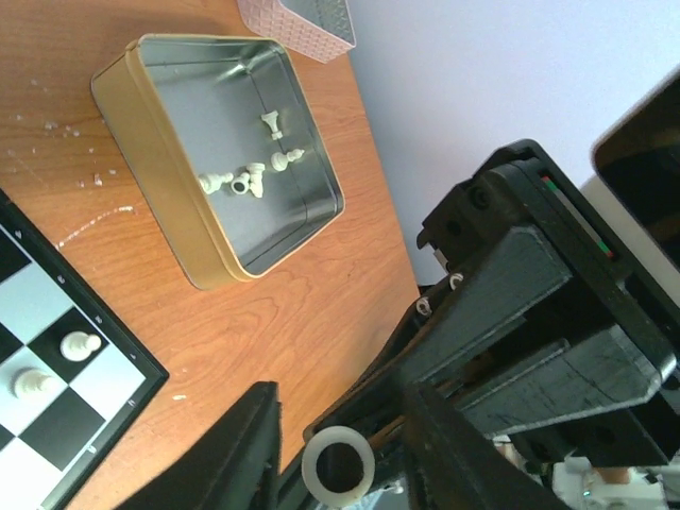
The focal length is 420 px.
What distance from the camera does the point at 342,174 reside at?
563 millimetres

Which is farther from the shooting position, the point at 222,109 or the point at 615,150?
the point at 222,109

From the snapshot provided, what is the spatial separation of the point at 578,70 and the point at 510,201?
60.1 cm

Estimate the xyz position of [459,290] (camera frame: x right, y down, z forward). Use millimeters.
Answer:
(32, 9, 108)

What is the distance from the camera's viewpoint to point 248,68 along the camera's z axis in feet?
1.38

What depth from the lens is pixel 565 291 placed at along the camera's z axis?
112mm

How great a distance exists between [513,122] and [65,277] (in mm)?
625

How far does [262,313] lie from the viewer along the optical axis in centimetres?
38.8

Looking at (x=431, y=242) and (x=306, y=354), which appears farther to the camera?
(x=306, y=354)

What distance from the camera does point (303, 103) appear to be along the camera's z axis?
0.42 m

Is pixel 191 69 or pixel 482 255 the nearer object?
pixel 482 255

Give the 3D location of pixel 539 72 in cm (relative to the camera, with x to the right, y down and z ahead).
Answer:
(29.7, -26.9, 60.3)

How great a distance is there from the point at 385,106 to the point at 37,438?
0.66m

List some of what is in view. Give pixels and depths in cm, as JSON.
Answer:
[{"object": "single white chessman", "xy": [316, 468], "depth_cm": 8.8}, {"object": "gold tin", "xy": [160, 181], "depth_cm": 29.3}]

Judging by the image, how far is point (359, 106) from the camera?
649 millimetres

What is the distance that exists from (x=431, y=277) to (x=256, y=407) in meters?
0.70

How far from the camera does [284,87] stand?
419mm

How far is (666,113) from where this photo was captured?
7.9 cm
